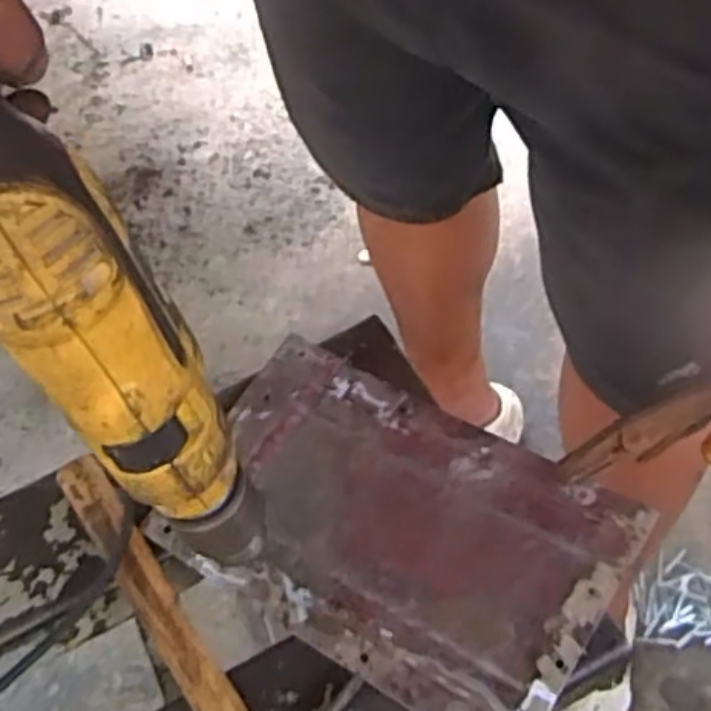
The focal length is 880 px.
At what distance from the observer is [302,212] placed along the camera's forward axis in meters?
1.313

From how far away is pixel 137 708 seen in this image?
95.1 cm

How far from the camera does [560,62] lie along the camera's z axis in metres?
0.451

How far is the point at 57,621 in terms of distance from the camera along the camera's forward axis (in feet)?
1.668

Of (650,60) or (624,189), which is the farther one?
(624,189)

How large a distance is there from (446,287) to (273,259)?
49.4 centimetres

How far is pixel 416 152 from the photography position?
2.173ft

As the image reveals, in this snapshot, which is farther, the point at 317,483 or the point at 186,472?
the point at 317,483

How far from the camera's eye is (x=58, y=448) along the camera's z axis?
115.7cm

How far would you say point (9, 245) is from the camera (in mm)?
263

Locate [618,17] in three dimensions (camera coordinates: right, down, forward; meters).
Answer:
(0.124, -0.159, 0.417)

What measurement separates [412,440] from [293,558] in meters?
0.101

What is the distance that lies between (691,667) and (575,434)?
15.50 inches

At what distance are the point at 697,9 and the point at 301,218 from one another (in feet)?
3.101

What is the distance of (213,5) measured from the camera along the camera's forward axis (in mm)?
1616

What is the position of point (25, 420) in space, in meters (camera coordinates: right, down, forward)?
(-0.440, 0.087, 1.174)

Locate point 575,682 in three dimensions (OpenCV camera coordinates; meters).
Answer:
(0.113, 0.169, 0.448)

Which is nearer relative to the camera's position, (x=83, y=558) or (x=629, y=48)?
(x=629, y=48)

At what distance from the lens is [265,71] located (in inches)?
58.70

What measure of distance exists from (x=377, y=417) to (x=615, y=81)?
0.235m

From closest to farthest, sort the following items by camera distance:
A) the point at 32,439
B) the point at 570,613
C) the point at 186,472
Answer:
the point at 186,472 < the point at 570,613 < the point at 32,439

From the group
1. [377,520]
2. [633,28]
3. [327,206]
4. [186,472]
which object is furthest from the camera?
[327,206]

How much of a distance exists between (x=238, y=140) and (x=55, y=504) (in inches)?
38.00
